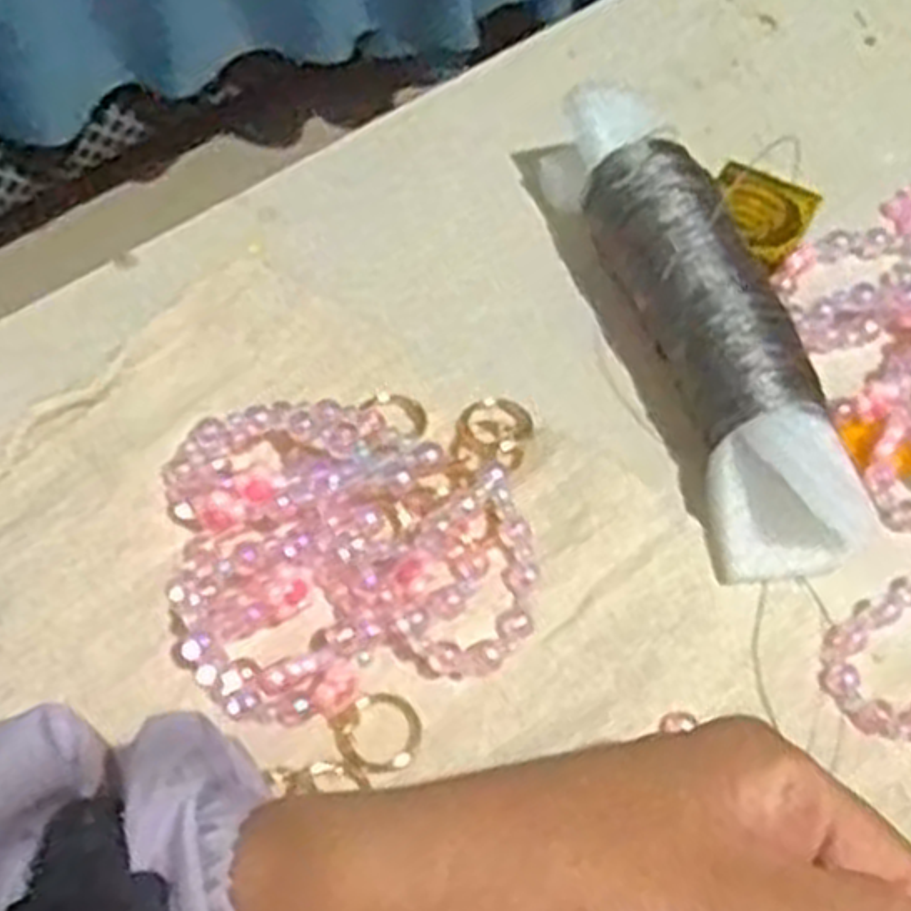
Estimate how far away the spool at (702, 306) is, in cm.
42.6
